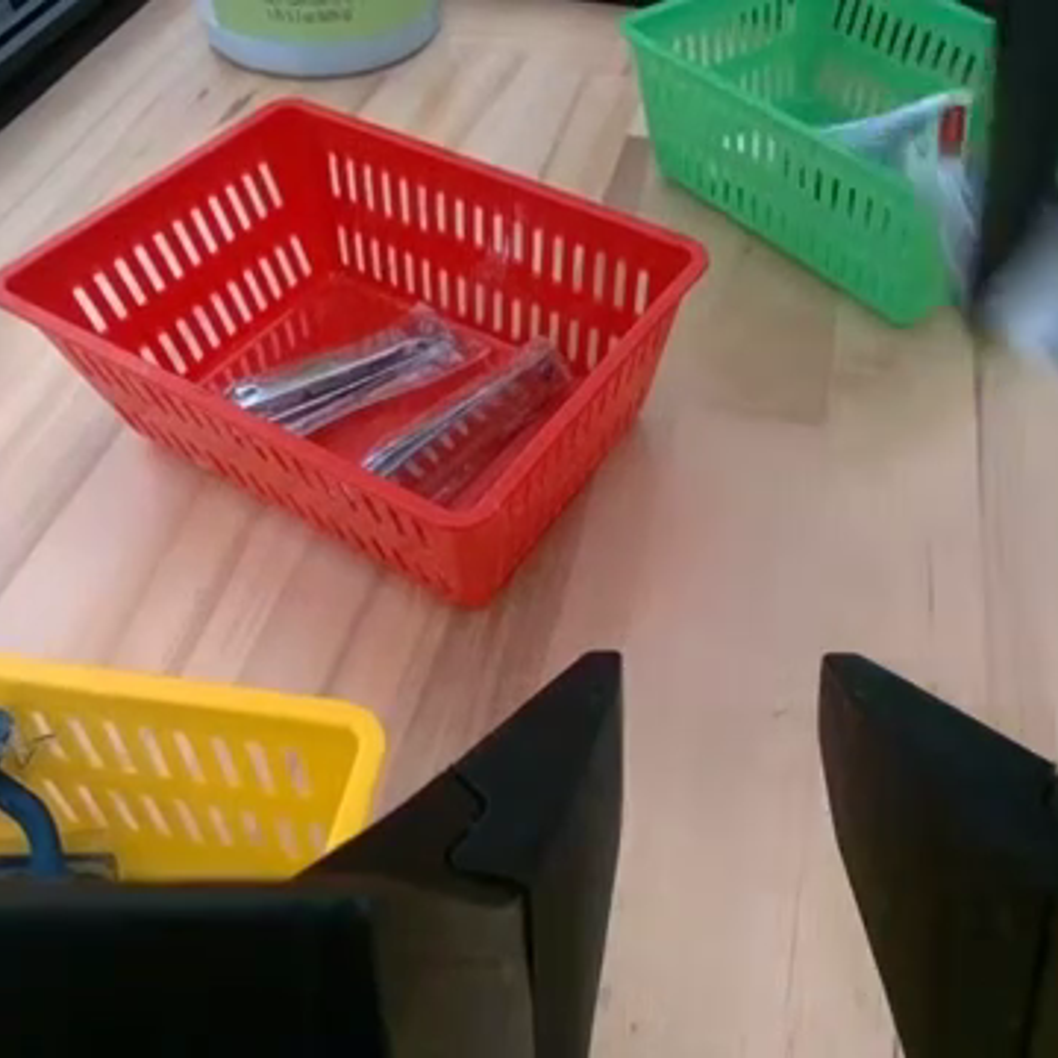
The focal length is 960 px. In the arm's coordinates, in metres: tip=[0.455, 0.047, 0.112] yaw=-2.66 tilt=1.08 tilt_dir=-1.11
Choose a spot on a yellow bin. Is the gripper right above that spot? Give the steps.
Yellow bin: at (204, 780)
Going straight down, the gripper lands at: (673, 1003)
Gap right in the image ≈ -0.094 m
Gap up in the image ≈ 0.030 m
Image right, in the arm's axes = (cos(yaw), sin(yaw)) = (cos(-2.66), sin(-2.66)) = (-0.886, -0.463)
Image up, in the arm's axes = (-sin(yaw), cos(yaw)) = (0.463, -0.886)
Move = gap right × image right + gap up × image up = -0.094 × (-0.886, -0.463) + 0.030 × (0.463, -0.886) = (0.097, 0.017) m
Goal = tip + move = (0.455, 0.047) + (0.097, 0.017) = (0.552, 0.064) m
Length of the move = √(0.097² + 0.017²) = 0.098 m
Lined up (within 0.02 m)? 0.098 ≥ 0.02, so no
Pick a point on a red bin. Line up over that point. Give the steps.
Red bin: at (321, 221)
Going straight down, the gripper lands at: (673, 1003)
Gap right in the image ≈ -0.113 m
Gap up in the image ≈ 0.225 m
Image right, in the arm's axes = (cos(yaw), sin(yaw)) = (cos(-2.66), sin(-2.66)) = (-0.886, -0.463)
Image up, in the arm's axes = (-sin(yaw), cos(yaw)) = (0.463, -0.886)
Move = gap right × image right + gap up × image up = -0.113 × (-0.886, -0.463) + 0.225 × (0.463, -0.886) = (0.204, -0.147) m
Goal = tip + move = (0.455, 0.047) + (0.204, -0.147) = (0.659, -0.100) m
Length of the move = √(0.204² + (-0.147)²) = 0.251 m
Already lined up (within 0.02 m)? 0.251 ≥ 0.02, so no
